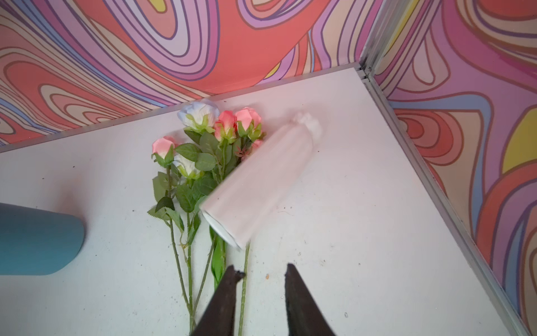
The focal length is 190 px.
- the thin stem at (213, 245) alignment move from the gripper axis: Left: 8.2 centimeters and down: 17.1 centimeters
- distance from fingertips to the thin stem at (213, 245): 25.6 centimeters
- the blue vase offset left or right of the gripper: Left: 34.9 centimeters
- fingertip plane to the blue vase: 15.6 centimeters
